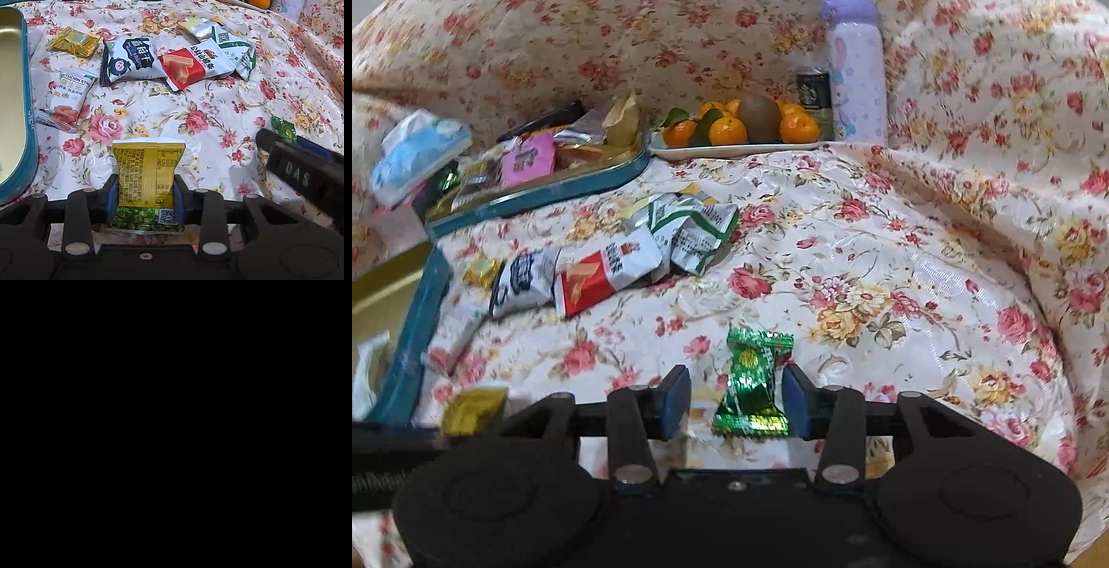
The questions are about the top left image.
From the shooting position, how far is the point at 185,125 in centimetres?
20.4

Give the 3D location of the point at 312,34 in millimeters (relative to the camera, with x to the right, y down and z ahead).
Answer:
(290, -203, 369)

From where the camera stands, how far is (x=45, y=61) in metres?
0.197

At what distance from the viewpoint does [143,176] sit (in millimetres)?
144

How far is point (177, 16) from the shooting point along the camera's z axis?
0.276 m

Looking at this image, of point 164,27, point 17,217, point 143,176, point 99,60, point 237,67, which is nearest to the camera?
point 17,217

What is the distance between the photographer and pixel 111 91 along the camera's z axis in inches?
7.86

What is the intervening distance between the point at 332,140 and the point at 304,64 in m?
0.133

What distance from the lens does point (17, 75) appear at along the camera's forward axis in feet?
0.584

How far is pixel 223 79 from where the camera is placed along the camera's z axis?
9.71 inches

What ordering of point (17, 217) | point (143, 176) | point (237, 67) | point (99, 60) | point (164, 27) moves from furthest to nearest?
point (164, 27)
point (237, 67)
point (99, 60)
point (143, 176)
point (17, 217)

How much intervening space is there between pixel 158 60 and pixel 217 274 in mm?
208

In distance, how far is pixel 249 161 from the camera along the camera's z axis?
201mm

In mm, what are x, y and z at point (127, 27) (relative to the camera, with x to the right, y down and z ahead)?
(-51, -133, 249)

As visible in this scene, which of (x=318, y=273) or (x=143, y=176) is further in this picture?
(x=143, y=176)

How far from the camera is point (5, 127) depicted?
0.510 feet

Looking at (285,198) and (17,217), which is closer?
(17,217)

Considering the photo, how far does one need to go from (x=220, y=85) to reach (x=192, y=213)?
0.173 meters

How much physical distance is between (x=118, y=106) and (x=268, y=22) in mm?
311

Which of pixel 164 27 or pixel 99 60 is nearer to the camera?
pixel 99 60

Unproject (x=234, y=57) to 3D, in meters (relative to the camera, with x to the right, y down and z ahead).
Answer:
(0.069, -0.088, 0.234)

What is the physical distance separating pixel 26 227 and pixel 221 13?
14.22 inches

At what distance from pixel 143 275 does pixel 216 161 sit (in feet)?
0.494
